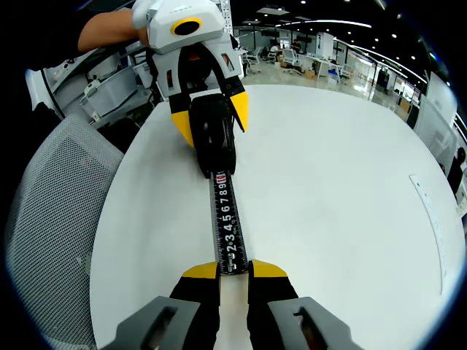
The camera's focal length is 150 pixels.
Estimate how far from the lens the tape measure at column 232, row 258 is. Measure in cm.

11.6

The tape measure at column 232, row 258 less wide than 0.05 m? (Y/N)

Y.

